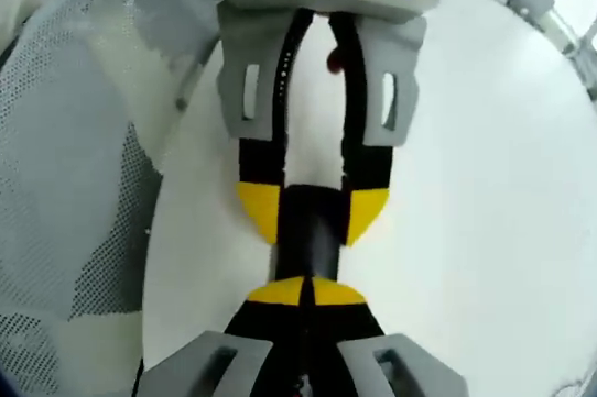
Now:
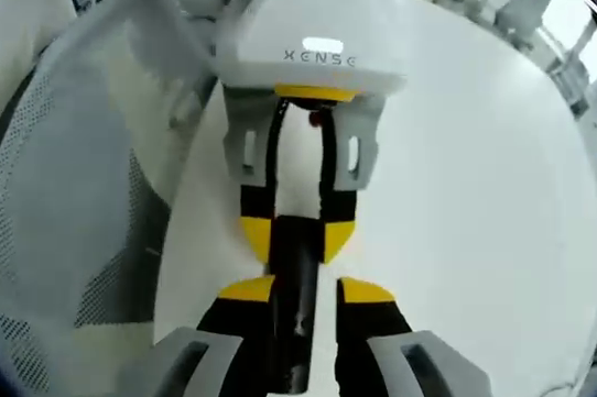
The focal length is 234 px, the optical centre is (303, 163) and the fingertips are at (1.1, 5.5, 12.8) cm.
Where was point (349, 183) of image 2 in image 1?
[383, 135]
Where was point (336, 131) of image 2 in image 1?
[366, 61]
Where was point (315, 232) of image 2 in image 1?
[336, 205]
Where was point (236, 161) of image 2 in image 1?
[233, 110]
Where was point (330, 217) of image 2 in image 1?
[358, 184]
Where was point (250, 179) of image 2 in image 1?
[252, 131]
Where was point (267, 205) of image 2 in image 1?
[274, 167]
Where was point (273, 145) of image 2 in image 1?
[283, 84]
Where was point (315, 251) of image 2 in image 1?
[336, 228]
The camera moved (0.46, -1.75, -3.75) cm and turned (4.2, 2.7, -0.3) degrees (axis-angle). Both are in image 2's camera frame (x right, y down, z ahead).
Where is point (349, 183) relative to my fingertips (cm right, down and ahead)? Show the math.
Match in image 1: (383, 135)
Lens distortion: small
With the camera's turn undone = (383, 135) rotated by (-4.2, -2.7, 0.3) degrees = (371, 153)
Parallax in y = 153 - 183 = -30 px
Pixels from centre = 153 - 163 = -10 px
Depth = (focal length * move down - pixels from centre * move ahead) / parallax = (234 * (-1.75) - (-10) * (-3.75)) / (-30) = (-409.5 - 37.5) / (-30) = -447 / (-30) = 14.9 cm
Right of the camera = (x - centre x) * depth / focal length = (349 - 303) * 14.9 / 234 = 2.9 cm
Down from the camera = (y - centre y) * depth / focal length = (183 - 163) * 14.9 / 234 = 1.3 cm
From the fingertips = (right, down, depth) - fingertips = (2.9, 1.3, 14.9) - (1.1, 5.5, 12.8) = (1.8, -4.2, 2.1) cm
Is that point where the fingertips would close? no
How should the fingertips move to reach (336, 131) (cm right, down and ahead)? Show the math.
Match in image 1: (366, 61)
Lens distortion: too large to triangulate
Depth ≈ 13.3 cm
Right of the camera = (x - centre x) * depth / focal length = (336 - 303) * 13.3 / 234 = 1.9 cm
Down from the camera = (y - centre y) * depth / focal length = (131 - 163) * 13.3 / 234 = -1.8 cm
From the fingertips = (right, down, depth) - fingertips = (1.9, -1.8, 13.3) - (1.1, 5.5, 12.8) = (0.8, -7.3, 0.5) cm
Is that point where the fingertips would close? no
